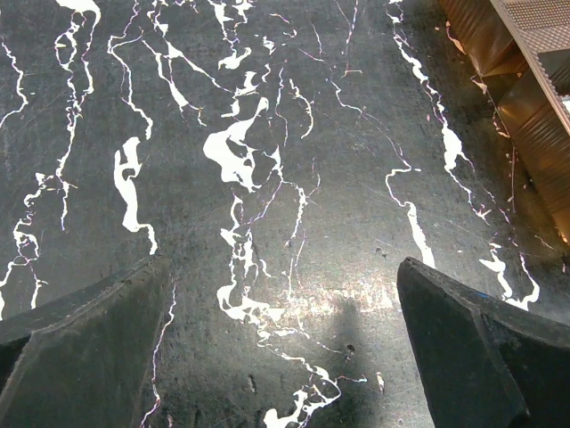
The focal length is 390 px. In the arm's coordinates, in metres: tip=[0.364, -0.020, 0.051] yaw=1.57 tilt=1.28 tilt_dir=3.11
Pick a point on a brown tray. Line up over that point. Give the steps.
Brown tray: at (561, 48)
Going straight down, the gripper lands at: (275, 284)
Error right in the image ≈ 0.137 m
Error up in the image ≈ 0.109 m
Image right, in the arm's axes = (cos(yaw), sin(yaw)) = (cos(1.57), sin(1.57)) = (0.001, 1.000)
Image up, in the arm's axes = (-sin(yaw), cos(yaw)) = (-1.000, 0.001)
Move = error right × image right + error up × image up = 0.137 × (0.001, 1.000) + 0.109 × (-1.000, 0.001) = (-0.109, 0.137) m
New position = tip + move = (0.364, -0.020) + (-0.109, 0.137) = (0.255, 0.117) m
Length of the move = √((-0.109)² + 0.137²) = 0.175 m
Lined up before moving (within 0.02 m)? 0.175 ≥ 0.02, so no
